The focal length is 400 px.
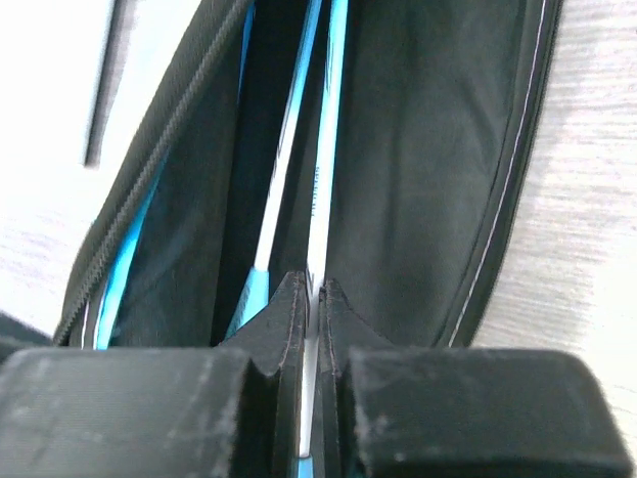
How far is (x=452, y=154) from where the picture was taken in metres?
0.21

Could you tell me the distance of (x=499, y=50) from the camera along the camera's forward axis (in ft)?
0.67

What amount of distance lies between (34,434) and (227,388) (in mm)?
16

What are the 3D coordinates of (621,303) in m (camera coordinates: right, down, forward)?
(0.137, 0.029, 0.179)

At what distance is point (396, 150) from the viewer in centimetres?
22.7

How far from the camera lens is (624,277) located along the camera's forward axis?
17.9cm

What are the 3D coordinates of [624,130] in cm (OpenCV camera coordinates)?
(14.1, -5.0, 18.2)

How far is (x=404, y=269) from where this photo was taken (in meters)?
0.22

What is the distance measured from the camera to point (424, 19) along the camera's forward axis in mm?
219

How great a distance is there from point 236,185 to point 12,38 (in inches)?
16.68

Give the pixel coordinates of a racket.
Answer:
(320, 188)

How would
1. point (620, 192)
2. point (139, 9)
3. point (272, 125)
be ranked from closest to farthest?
point (620, 192) < point (272, 125) < point (139, 9)

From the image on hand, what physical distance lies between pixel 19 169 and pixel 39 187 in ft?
0.16

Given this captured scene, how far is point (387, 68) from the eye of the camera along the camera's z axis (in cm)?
22.9

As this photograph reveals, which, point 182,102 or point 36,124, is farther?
point 36,124

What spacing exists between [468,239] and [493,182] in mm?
32

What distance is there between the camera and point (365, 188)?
0.23 meters
